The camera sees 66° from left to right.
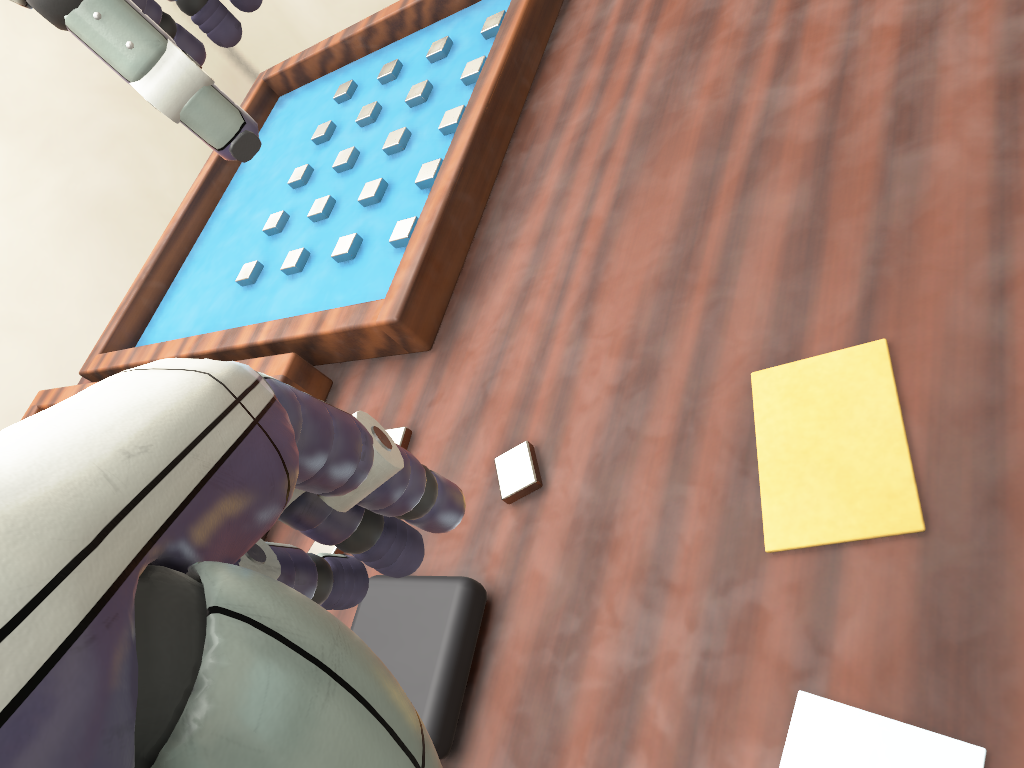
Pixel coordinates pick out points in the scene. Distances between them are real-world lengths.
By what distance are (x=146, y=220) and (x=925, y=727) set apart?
7.457 ft

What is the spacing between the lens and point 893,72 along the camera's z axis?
0.57 meters

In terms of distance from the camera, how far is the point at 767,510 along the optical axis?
442mm

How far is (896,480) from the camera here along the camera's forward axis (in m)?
0.41

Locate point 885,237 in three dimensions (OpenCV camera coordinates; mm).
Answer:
(233, -92, 497)

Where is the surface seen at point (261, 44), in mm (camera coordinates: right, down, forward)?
(-749, -1015, 2377)

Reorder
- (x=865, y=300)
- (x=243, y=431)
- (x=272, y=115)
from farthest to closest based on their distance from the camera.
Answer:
1. (x=272, y=115)
2. (x=865, y=300)
3. (x=243, y=431)

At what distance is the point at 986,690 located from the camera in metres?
0.34

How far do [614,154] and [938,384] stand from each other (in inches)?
14.65

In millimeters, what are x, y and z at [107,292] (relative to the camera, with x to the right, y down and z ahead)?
(-1065, -241, 2093)

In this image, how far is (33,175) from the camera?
1.97 meters

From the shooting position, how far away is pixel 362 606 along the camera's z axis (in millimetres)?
547

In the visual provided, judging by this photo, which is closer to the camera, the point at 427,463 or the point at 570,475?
the point at 570,475

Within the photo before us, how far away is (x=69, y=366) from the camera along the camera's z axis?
2006 millimetres

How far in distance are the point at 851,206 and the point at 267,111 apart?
1016 millimetres

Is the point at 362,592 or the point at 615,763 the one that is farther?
the point at 615,763

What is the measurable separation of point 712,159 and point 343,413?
539mm

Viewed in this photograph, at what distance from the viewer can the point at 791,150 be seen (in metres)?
0.58

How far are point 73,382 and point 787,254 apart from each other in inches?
77.37

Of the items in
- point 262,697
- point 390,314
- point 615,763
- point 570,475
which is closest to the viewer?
point 262,697

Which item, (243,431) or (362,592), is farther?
(362,592)

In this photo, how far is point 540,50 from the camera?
87.3 centimetres

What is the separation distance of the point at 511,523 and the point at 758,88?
1.315 ft
